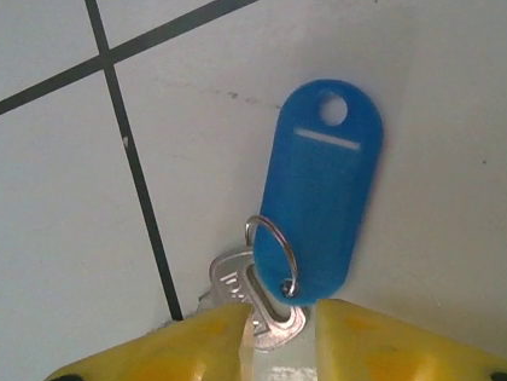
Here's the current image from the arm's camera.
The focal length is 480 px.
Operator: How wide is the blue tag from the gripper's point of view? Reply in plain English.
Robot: Best guess: 0.022 m.
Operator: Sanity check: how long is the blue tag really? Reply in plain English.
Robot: It's about 0.049 m long.
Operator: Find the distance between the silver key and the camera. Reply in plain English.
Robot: Its depth is about 0.116 m.
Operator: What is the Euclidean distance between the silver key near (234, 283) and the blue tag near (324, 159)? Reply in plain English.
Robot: About 0.041 m, straight-line.
